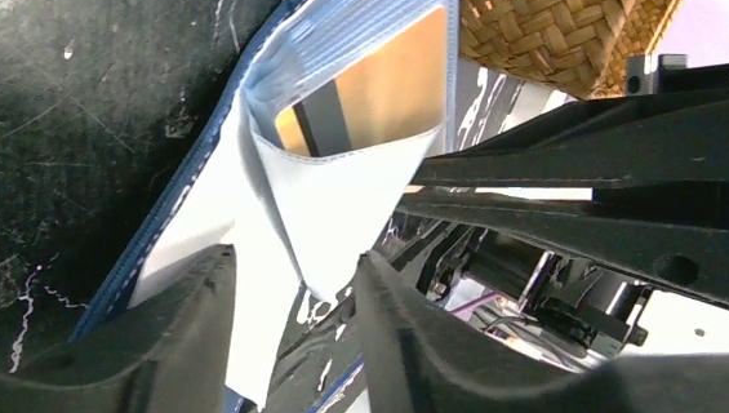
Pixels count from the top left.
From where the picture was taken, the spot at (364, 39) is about 137 millimetres away.
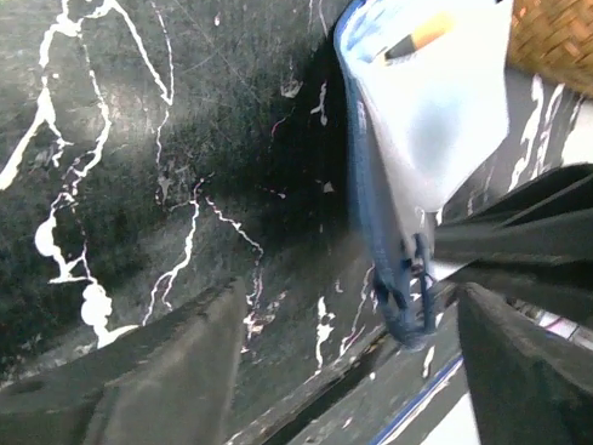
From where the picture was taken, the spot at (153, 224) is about 159 millimetres away.
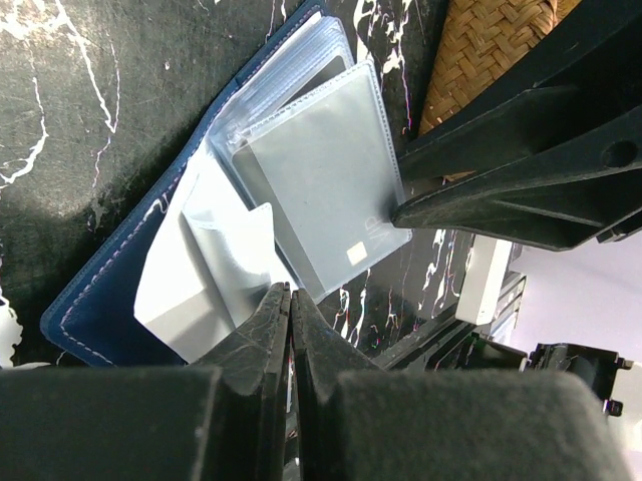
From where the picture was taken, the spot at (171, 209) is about 118 millimetres away.
